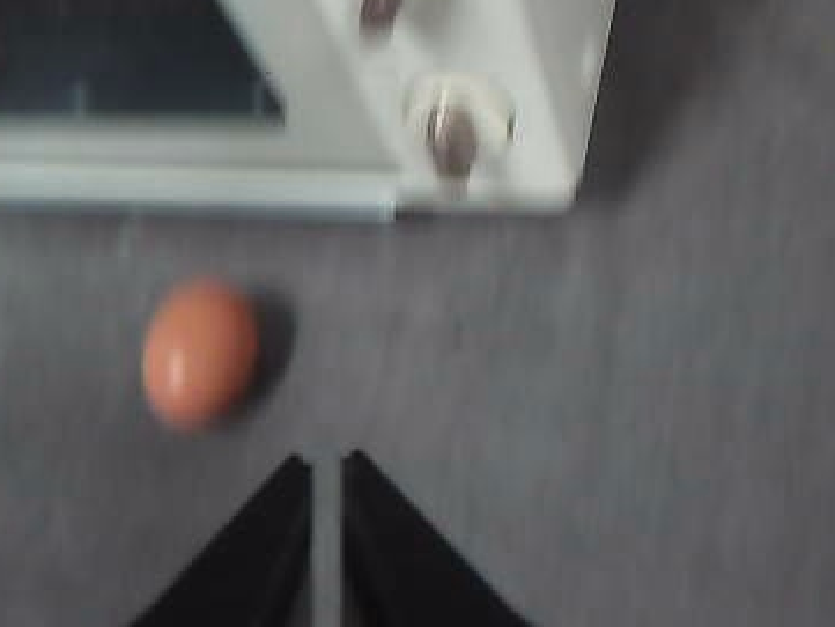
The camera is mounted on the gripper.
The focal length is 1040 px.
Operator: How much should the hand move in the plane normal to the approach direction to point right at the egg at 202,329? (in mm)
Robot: left 45 millimetres, down 102 millimetres
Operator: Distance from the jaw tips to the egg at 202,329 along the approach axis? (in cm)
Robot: 24.6 centimetres
